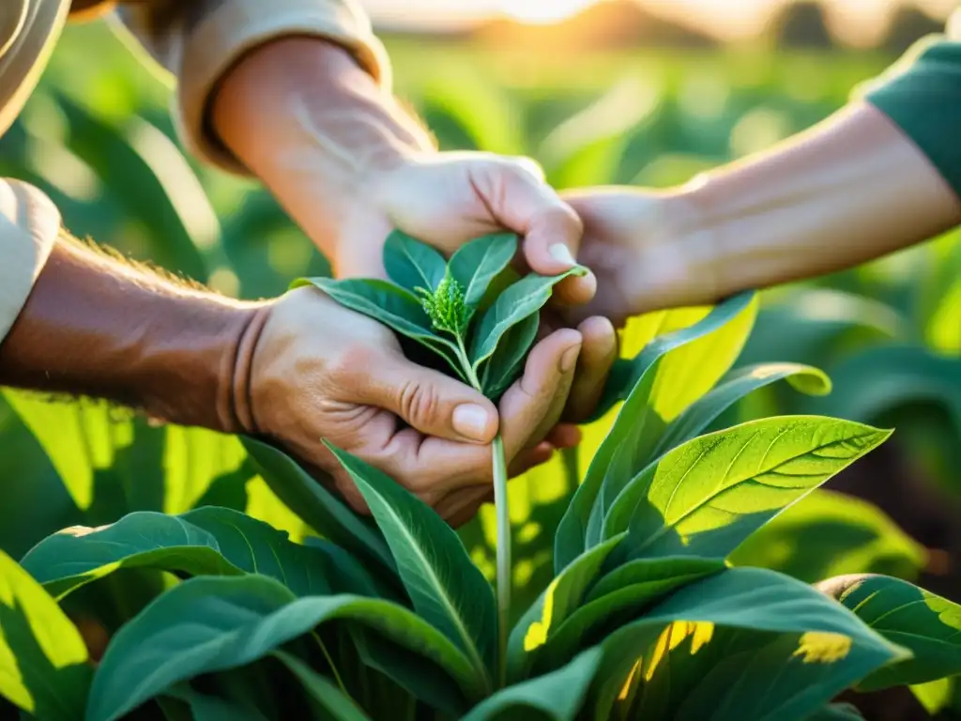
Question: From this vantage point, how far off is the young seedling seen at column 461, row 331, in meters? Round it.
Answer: 0.88 meters

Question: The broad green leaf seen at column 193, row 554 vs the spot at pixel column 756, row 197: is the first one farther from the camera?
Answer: No

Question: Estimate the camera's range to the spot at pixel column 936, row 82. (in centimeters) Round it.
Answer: 109 centimeters

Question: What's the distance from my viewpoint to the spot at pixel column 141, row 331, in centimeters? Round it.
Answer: 96 centimeters

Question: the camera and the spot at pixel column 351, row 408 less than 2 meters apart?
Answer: Yes

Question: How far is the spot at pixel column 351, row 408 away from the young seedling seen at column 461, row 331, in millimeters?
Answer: 104 millimeters

